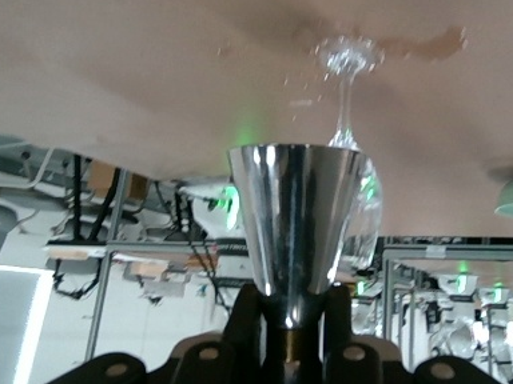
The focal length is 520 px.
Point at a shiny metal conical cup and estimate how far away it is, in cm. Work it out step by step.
Pixel: (299, 190)
Edge pixels: (297, 146), (297, 327)
Apparent size = 327 - 146 = 181 px
True size: about 4.8 cm
Depth = focal length * true size / apparent size = 520 * 4.8 / 181 = 13.8 cm
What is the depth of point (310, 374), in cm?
13.6
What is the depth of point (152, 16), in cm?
45.2
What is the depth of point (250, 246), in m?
0.144
